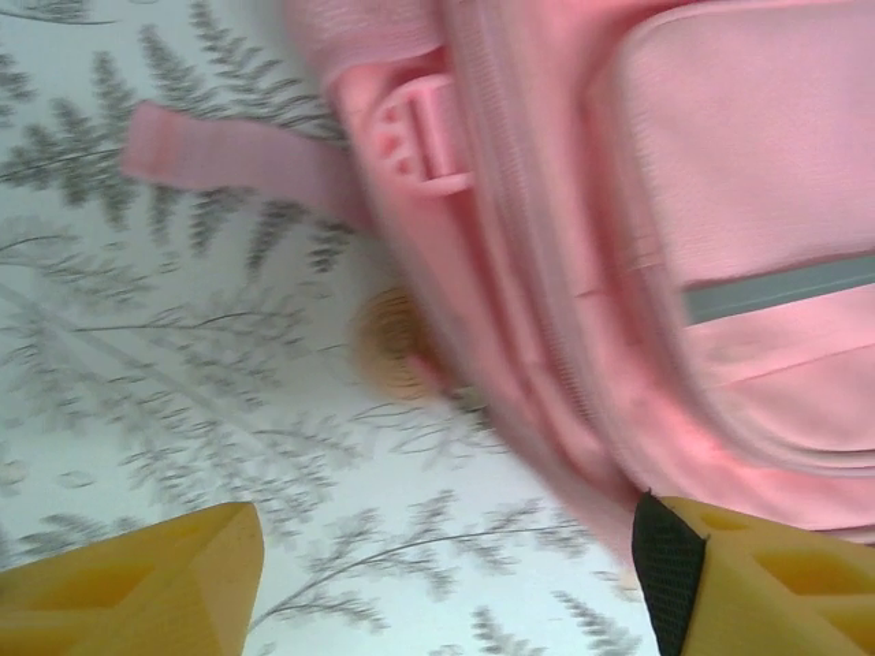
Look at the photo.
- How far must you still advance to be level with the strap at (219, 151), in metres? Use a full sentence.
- For the fingertips to be even with the strap at (219, 151), the arm must advance 0.118 meters.
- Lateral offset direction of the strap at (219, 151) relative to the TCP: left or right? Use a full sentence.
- Relative to the gripper, the strap at (219, 151) is on the left.
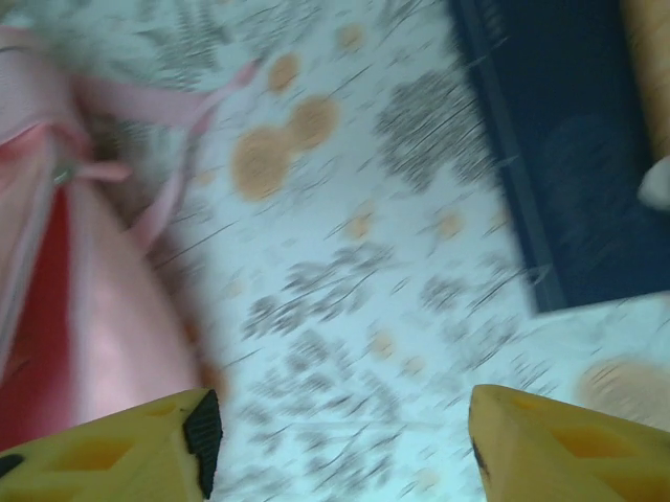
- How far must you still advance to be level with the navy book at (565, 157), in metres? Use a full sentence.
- For the fingertips to be even with the navy book at (565, 157), the arm must advance 0.098 meters.
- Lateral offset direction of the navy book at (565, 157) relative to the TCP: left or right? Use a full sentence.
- Relative to the gripper, the navy book at (565, 157) is on the right.
